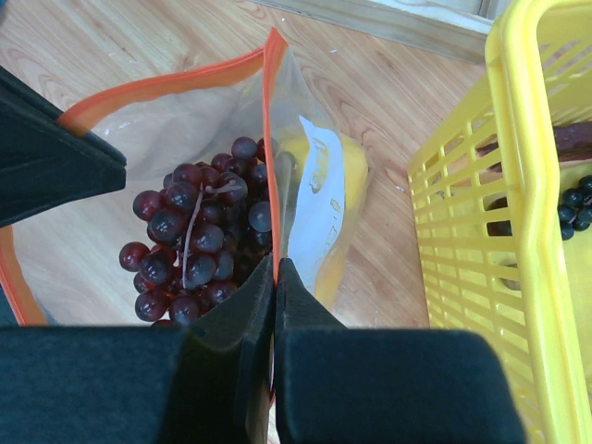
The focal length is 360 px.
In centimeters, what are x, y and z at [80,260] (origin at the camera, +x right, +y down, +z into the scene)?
(-22.1, 4.3, 37.0)

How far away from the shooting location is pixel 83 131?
0.500ft

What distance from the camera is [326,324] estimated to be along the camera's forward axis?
8.1cm

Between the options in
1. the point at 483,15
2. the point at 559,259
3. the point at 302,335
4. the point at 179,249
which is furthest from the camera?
the point at 483,15

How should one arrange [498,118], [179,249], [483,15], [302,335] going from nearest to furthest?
[302,335] → [498,118] → [179,249] → [483,15]

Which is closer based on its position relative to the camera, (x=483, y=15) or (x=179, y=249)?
(x=179, y=249)

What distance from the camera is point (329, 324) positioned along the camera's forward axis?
8.1 cm

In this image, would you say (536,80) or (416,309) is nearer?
(536,80)

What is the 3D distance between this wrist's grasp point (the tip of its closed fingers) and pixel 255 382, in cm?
8.5

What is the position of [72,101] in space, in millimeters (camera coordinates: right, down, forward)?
(-233, -125, 376)

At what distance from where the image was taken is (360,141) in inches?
15.09

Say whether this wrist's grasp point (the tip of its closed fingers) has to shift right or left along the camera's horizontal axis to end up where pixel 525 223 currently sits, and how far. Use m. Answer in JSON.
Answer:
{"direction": "right", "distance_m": 0.101}

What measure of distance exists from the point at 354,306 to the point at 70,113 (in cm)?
30.9

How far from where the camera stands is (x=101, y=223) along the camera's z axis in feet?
1.222

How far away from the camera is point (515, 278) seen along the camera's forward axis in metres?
0.182

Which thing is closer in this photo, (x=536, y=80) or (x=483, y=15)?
(x=536, y=80)

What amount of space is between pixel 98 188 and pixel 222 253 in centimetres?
7.3

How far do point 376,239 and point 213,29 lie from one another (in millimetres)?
285

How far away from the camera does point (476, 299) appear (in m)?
0.241

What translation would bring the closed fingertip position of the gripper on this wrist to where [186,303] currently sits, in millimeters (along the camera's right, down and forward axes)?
(-54, 28, 53)

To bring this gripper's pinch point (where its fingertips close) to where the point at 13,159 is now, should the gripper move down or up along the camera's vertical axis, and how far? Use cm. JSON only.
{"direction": "up", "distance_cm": 4.2}

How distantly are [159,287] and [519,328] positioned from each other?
0.647 feet

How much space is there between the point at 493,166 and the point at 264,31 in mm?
291

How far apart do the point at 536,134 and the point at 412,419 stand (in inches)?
5.99

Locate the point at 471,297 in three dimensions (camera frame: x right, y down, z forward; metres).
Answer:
(0.124, 0.054, 0.250)

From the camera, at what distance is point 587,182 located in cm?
35.5

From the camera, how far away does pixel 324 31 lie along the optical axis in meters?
0.387
